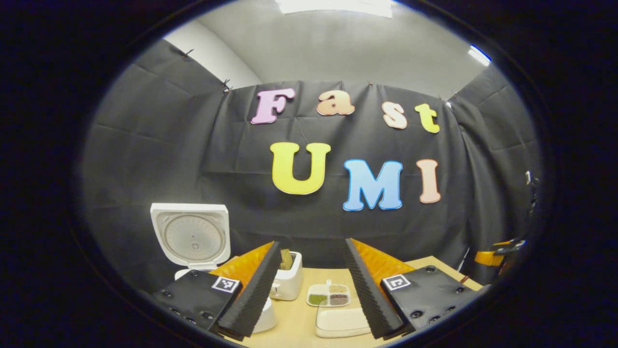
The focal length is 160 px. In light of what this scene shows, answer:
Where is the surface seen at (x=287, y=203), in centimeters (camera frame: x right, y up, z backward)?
(-11.8, -17.6, -82.9)

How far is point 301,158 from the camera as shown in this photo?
0.869 metres

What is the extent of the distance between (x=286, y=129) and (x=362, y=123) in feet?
1.532

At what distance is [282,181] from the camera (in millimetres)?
849

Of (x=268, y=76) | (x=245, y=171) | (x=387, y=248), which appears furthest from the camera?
(x=268, y=76)

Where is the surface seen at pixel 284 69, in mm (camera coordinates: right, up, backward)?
(-415, 2016, -1988)

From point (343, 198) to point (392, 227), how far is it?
1.121 feet

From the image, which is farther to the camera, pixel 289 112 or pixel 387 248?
pixel 289 112

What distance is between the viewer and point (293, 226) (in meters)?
0.810

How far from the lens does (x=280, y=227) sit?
0.815m

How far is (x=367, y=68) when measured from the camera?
1.716 m

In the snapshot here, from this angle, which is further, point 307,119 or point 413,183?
point 307,119

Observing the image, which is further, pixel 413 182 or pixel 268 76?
pixel 268 76

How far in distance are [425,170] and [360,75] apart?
2165 millimetres

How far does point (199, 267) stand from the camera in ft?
1.062

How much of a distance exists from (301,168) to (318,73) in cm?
220.6

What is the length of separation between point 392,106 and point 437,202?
2.438 ft

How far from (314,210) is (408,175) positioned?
57.7cm

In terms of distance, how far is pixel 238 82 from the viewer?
1679mm

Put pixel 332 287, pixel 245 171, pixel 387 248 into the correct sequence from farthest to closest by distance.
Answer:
pixel 245 171
pixel 387 248
pixel 332 287

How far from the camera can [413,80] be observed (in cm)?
158.7

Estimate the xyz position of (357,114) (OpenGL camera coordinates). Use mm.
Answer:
(300, 430, -859)

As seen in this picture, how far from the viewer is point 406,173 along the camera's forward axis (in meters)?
0.742
